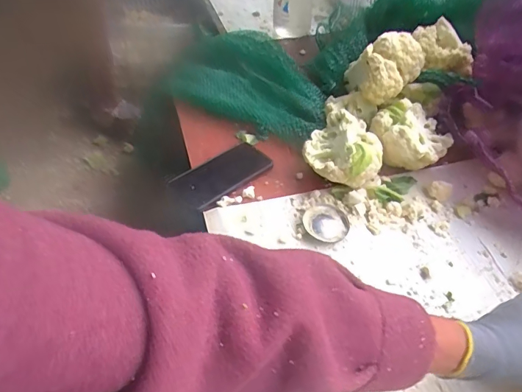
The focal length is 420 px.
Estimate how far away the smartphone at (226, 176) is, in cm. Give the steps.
Edge pixels: (178, 201), (260, 151)
Actual size across the line of sight ≈ 14.9 cm
Size in pixels = √((260 − 178)² + (201 − 151)²) = 96 px
Depth = focal length × actual size / size in pixels = 420 × 14.9 / 96 = 65.2 cm
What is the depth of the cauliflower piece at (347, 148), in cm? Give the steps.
Edge pixels: (316, 129), (372, 180)
Actual size across the line of sight ≈ 11.3 cm
Size in pixels = √((372 − 316)² + (180 − 129)²) = 76 px
Depth = focal length × actual size / size in pixels = 420 × 11.3 / 76 = 62.4 cm
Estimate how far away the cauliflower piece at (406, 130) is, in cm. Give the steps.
Edge pixels: (379, 110), (434, 163)
Actual size across the line of sight ≈ 12.1 cm
Size in pixels = √((434 − 379)² + (163 − 110)²) = 76 px
Depth = focal length × actual size / size in pixels = 420 × 12.1 / 76 = 66.9 cm
